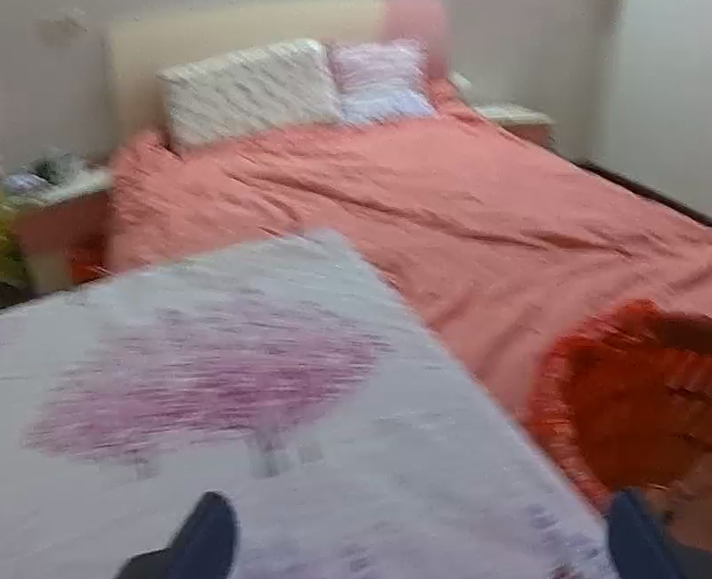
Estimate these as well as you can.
the depth at pixel 470,247?
a. 1.106 m
b. 0.766 m
a.
Depth ordering question: pixel 57,161 in front of pixel 642,369 relative to the camera?
a. Yes
b. No
b.
Please report the distance between the lens and pixel 271,62.
a. 1.993 m
b. 0.556 m
c. 0.294 m
d. 1.053 m
a.
Looking at this photo, would you say pixel 700,340 is nearer to the camera than pixel 364,441?
a. No
b. Yes
a.
Find the depth of pixel 359,90.
a. 3.428 m
b. 2.129 m
b.
